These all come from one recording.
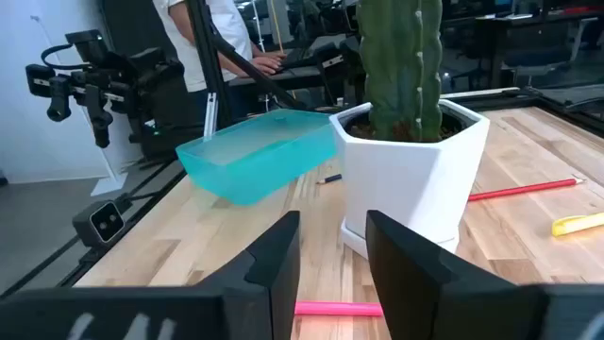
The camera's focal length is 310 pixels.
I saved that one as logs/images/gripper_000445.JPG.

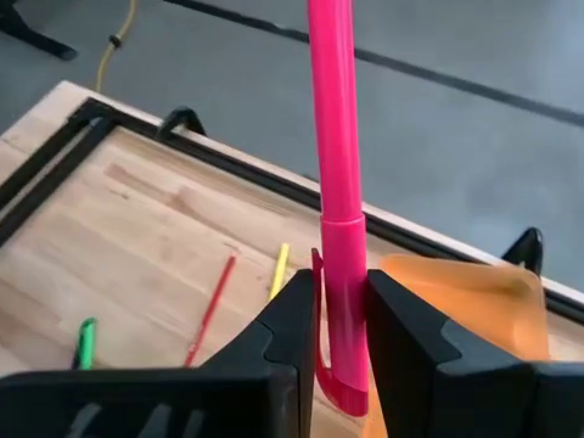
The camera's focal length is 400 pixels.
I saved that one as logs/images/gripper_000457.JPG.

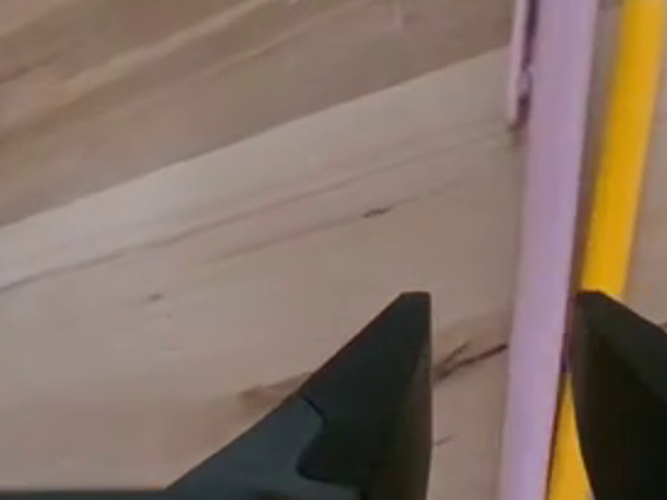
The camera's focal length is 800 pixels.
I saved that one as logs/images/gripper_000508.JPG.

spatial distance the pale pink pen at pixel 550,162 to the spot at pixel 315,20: 46 millimetres.
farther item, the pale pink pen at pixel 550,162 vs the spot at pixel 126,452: The spot at pixel 126,452.
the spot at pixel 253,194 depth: 142 millimetres.
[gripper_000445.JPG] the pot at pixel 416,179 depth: 244 millimetres.
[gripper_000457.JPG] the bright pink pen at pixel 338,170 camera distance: 96 millimetres.
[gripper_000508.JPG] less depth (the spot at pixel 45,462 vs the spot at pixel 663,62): The spot at pixel 663,62.
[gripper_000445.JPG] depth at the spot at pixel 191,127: 855 millimetres.
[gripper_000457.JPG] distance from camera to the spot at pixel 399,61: 2006 millimetres.
